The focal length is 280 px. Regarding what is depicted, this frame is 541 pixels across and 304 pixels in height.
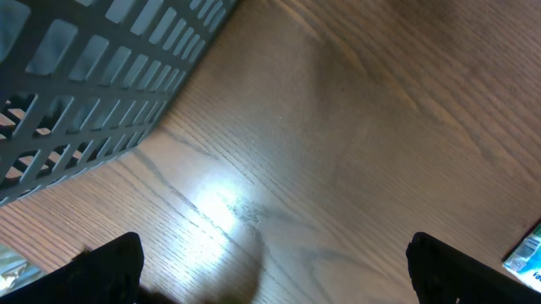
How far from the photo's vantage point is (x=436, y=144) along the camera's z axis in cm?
31.4

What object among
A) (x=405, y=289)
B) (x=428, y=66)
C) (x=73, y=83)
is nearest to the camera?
(x=73, y=83)

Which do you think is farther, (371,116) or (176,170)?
(176,170)

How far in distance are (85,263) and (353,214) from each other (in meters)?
0.300

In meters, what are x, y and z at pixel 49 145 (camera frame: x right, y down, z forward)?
(-0.132, -0.004, 0.161)

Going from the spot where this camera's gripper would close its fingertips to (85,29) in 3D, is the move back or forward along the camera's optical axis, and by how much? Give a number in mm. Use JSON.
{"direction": "forward", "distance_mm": 34}

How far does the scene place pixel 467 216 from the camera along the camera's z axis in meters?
0.320

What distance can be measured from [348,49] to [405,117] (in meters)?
0.102

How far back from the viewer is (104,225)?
35.2cm

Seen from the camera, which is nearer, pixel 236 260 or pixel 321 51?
pixel 321 51

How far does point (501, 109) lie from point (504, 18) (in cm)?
9.9

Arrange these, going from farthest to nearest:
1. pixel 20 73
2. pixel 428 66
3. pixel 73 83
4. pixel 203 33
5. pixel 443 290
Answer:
pixel 428 66, pixel 203 33, pixel 73 83, pixel 20 73, pixel 443 290

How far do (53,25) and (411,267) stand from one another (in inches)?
6.95

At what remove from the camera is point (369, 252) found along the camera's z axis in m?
0.332

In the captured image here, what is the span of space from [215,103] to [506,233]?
377 millimetres

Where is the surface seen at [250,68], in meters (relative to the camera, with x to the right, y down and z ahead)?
(-0.026, -0.098, 0.320)

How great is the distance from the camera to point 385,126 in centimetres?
31.6

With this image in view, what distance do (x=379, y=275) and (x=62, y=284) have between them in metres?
0.348

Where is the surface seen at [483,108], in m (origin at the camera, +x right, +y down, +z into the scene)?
(0.239, -0.050, 0.307)

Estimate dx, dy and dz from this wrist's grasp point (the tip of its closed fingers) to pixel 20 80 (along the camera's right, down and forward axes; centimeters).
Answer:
(-10.6, -6.4, 2.0)

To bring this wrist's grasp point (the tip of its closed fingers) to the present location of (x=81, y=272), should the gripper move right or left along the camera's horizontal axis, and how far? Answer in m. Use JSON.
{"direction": "left", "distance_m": 0.046}

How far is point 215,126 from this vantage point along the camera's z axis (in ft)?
1.079

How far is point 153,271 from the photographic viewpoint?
35.4cm

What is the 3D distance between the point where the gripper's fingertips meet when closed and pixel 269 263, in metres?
0.268

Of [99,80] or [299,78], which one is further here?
[299,78]

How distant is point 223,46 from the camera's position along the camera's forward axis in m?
0.319

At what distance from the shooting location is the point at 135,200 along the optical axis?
0.346 m
